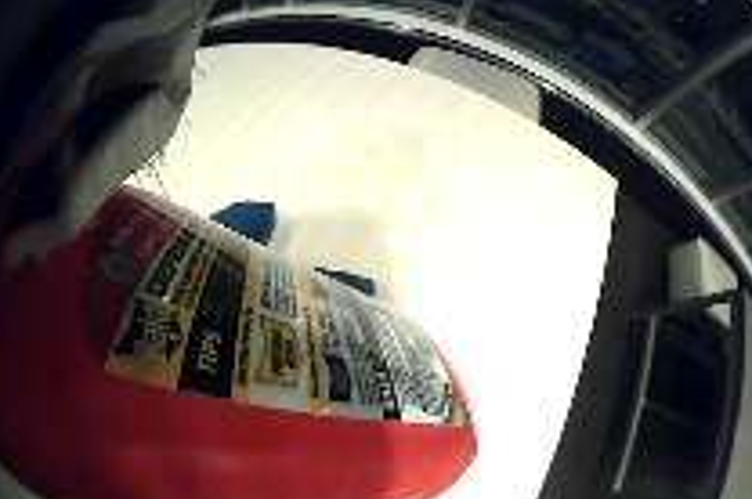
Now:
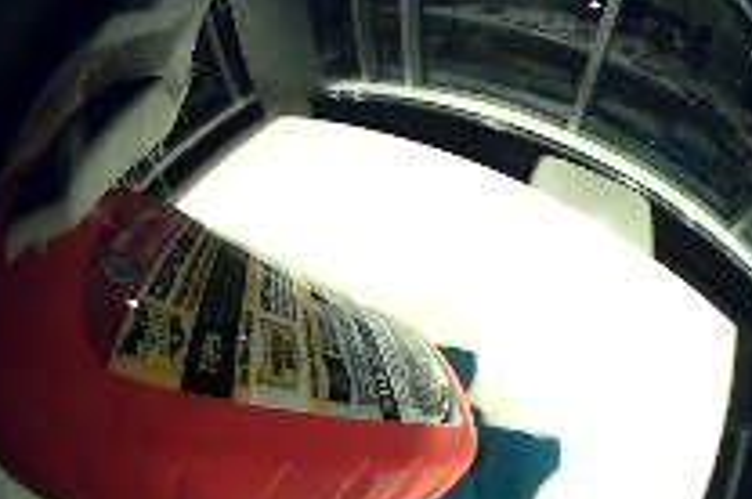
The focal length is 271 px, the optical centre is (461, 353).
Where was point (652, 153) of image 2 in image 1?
[561, 56]
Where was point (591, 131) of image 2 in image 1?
[481, 28]
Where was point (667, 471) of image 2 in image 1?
[531, 317]
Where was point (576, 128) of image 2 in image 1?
[465, 25]
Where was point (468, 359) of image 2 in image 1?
[266, 208]
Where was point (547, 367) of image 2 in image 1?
[366, 208]
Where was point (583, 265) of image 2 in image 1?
[421, 114]
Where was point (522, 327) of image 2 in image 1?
[339, 174]
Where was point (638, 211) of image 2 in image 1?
[527, 96]
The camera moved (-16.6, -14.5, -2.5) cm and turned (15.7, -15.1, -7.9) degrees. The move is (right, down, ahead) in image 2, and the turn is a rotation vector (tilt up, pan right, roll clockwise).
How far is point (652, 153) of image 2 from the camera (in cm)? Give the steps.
In image 1: (561, 56)
Lens distortion: too large to triangulate
Depth: about 160.7 cm
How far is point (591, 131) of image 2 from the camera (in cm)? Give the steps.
In image 1: (481, 28)
Lens distortion: too large to triangulate
Depth: about 150.3 cm
